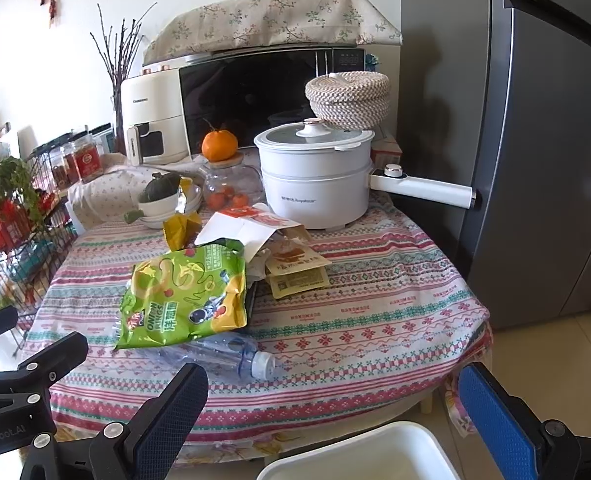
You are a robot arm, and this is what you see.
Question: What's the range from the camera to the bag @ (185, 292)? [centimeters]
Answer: That's 36.8 centimeters.

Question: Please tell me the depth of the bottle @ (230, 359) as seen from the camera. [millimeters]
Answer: Approximately 326 millimeters.

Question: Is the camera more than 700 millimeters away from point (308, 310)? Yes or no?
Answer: no

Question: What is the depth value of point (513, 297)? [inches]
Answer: Somewhere near 23.0 inches.

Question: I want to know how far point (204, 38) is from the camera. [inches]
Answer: Roughly 22.3 inches.

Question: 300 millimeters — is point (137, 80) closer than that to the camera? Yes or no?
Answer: no

